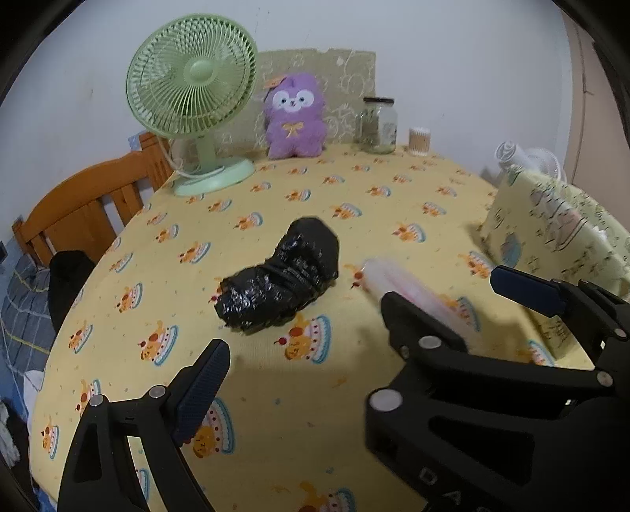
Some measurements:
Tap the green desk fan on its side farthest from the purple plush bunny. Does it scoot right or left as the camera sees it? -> Right
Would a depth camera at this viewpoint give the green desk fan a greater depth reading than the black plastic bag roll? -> Yes
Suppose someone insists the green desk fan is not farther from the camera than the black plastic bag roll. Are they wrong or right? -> Wrong
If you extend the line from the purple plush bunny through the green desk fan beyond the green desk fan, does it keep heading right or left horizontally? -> Left
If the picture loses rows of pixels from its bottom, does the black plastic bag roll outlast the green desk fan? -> No
